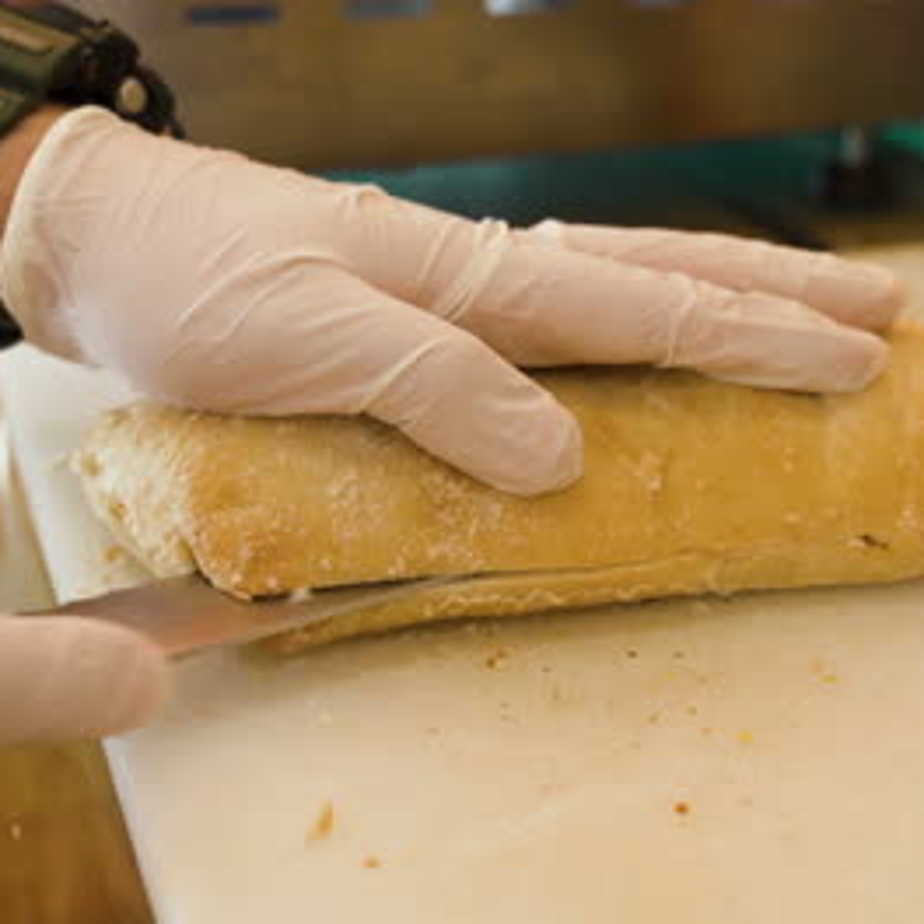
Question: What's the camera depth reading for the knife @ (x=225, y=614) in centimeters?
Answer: 41.2 centimeters.

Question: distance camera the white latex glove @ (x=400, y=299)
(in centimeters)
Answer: I'd estimate 43.7 centimeters.

